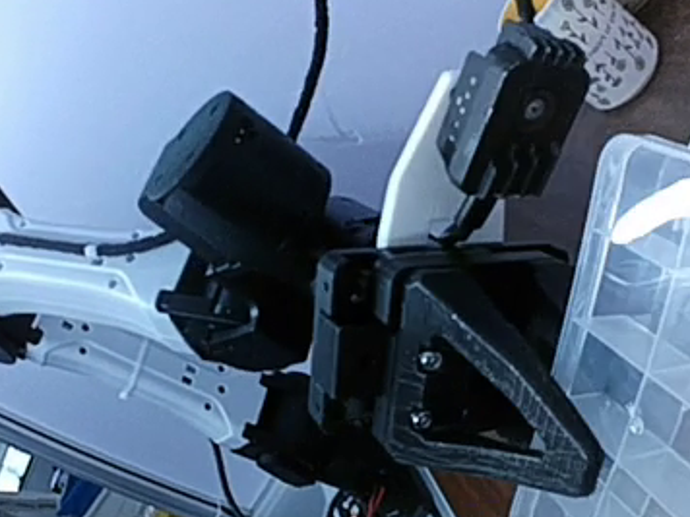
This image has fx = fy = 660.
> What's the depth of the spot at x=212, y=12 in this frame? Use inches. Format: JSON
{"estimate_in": 26.0}
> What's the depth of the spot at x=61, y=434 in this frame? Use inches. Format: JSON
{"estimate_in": 29.6}
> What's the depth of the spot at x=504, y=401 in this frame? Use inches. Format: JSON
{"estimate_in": 7.9}
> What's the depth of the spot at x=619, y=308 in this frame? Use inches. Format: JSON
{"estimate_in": 5.9}
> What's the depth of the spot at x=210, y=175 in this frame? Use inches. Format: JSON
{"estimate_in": 9.9}
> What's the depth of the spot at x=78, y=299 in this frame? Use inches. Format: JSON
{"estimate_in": 14.6}
